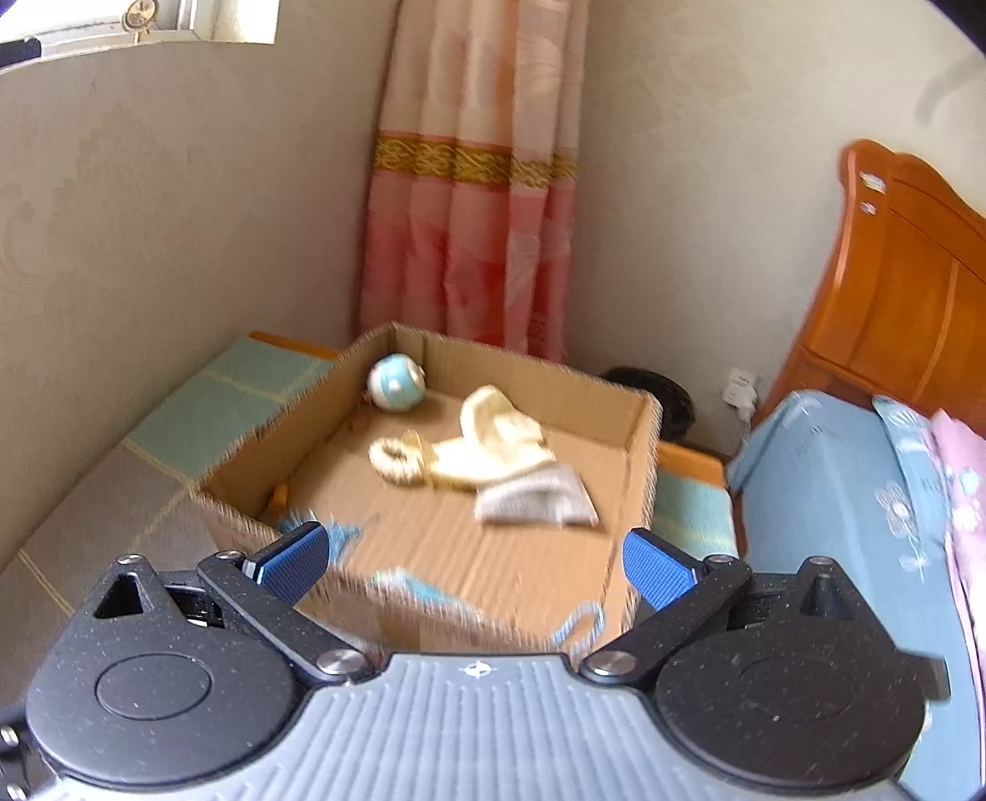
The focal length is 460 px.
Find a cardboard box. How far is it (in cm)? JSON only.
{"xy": [525, 577], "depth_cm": 29.1}
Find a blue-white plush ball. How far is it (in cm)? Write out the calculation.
Position in the image: (395, 382)
Opposite edges: (367, 382), (424, 382)
Apparent size = 424 - 367 = 57 px
Real size ~ 4.9 cm
Depth = focal length * real size / apparent size = 460 * 4.9 / 57 = 39.5 cm
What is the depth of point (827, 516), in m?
0.598
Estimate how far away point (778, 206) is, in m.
0.813
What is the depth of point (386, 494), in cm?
33.0
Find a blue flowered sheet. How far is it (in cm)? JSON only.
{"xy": [819, 479], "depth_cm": 66.0}
